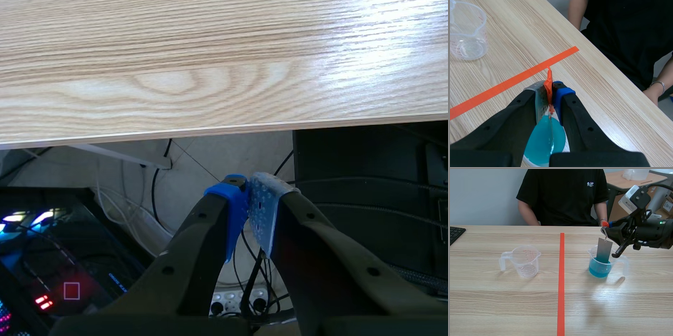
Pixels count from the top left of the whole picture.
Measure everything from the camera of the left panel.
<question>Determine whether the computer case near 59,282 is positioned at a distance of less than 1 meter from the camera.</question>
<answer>yep</answer>
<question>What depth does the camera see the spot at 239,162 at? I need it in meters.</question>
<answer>about 0.871 meters</answer>
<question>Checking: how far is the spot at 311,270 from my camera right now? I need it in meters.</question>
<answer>about 0.081 meters</answer>
